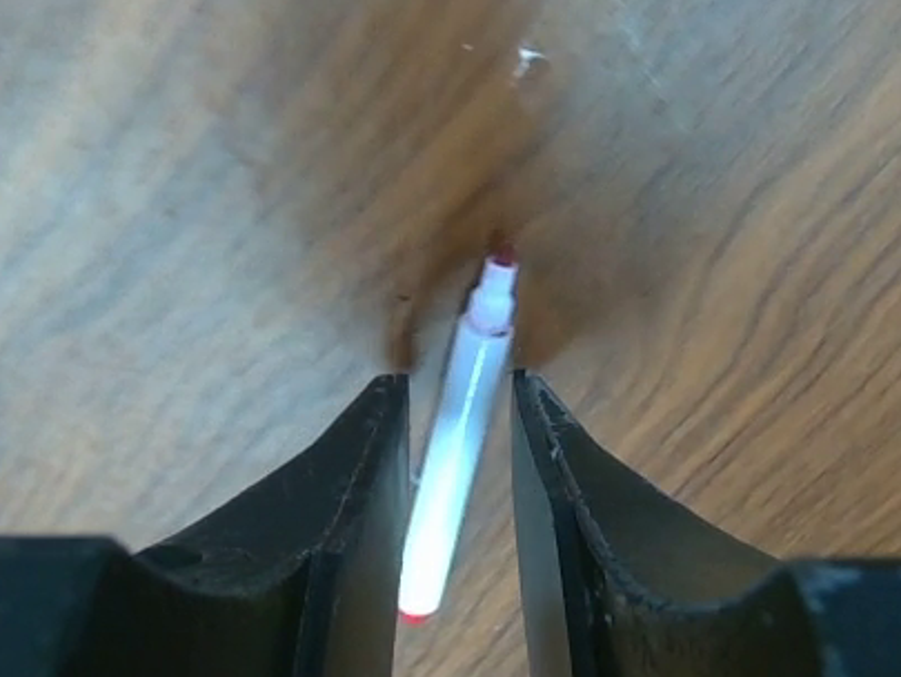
> In 3D, how far are the fingertips from the thin white pen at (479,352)? In cm, please.
0.8 cm
